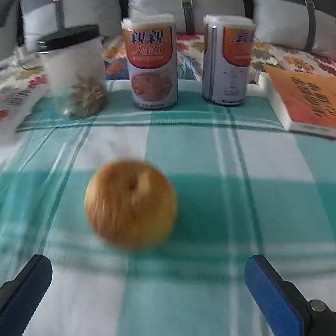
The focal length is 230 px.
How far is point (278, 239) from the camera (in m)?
0.16
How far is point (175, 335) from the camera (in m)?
0.12
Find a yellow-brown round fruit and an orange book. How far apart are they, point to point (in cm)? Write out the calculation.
Yellow-brown round fruit: at (131, 203), depth ≈ 13.6 cm
Orange book: at (325, 104), depth ≈ 23.9 cm
Offset across the image ≈ 29.9 cm
Depth offset = 23.9 − 13.6 = 10.3 cm
Distance = √(offset across the image² + depth offset²) = √(29.9² + 10.3²) = 31.6 cm
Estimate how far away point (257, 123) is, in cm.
25.5
